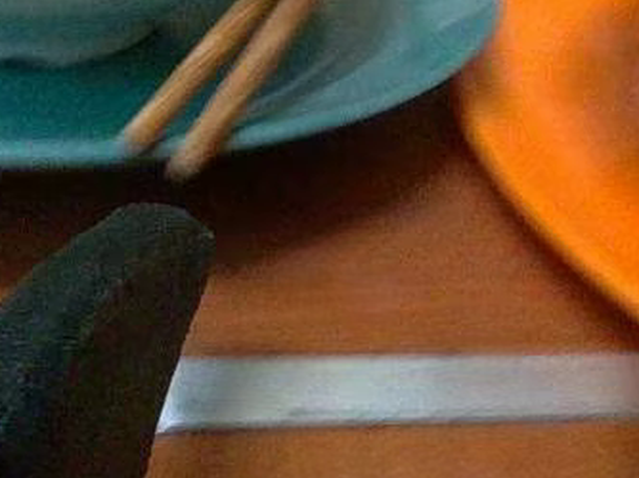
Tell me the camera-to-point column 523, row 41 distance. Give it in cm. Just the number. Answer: 20.2
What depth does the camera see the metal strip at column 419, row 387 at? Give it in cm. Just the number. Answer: 12.3
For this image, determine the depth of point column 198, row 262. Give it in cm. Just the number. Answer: 9.8
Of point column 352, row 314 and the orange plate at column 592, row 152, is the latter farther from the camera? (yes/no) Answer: yes
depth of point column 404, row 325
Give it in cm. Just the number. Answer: 13.1
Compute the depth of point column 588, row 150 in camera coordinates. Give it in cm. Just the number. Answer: 17.0
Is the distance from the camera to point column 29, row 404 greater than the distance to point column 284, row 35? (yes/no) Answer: no
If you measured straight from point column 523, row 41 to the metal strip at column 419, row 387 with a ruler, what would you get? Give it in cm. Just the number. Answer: 11.8
